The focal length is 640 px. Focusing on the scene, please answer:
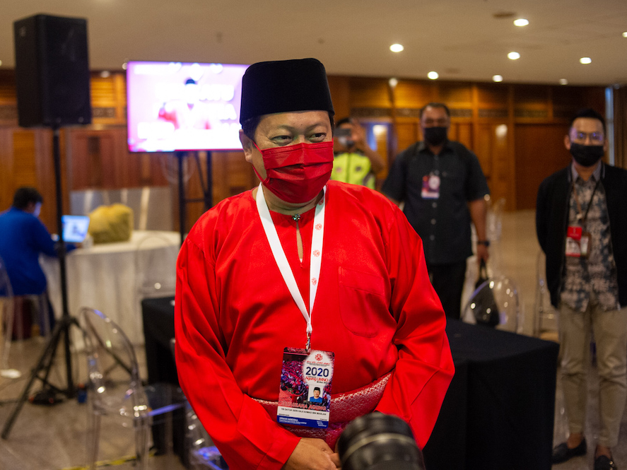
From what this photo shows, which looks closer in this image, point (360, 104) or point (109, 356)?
point (109, 356)

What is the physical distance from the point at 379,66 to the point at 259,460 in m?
11.2

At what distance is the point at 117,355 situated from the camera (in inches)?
114

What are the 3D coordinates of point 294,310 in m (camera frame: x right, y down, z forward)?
(-0.04, 0.16, 1.34)

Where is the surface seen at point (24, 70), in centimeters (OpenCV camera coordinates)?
(-182, -104, 397)

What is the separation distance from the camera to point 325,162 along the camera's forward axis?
1347 millimetres

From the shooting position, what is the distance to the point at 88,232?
210 inches

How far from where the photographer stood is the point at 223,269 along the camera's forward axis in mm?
1357

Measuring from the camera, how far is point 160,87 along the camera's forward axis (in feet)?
12.6

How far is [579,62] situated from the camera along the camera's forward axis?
11.8 metres

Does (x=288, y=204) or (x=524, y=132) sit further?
(x=524, y=132)

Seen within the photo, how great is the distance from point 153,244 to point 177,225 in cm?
602

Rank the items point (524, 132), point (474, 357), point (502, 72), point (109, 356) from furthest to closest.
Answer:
point (524, 132) → point (502, 72) → point (109, 356) → point (474, 357)

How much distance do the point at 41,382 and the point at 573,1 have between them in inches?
255

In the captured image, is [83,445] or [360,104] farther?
[360,104]

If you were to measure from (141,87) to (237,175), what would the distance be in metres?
8.66

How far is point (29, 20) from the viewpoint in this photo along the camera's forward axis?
3.86 m

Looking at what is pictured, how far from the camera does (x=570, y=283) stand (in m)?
2.89

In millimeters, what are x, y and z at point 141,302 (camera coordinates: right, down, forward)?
(-946, 370, 3486)

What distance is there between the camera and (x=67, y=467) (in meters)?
3.20

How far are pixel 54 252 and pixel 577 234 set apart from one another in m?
3.83

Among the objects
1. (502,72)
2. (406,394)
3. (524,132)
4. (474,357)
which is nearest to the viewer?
(406,394)

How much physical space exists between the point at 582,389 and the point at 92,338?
2.25m
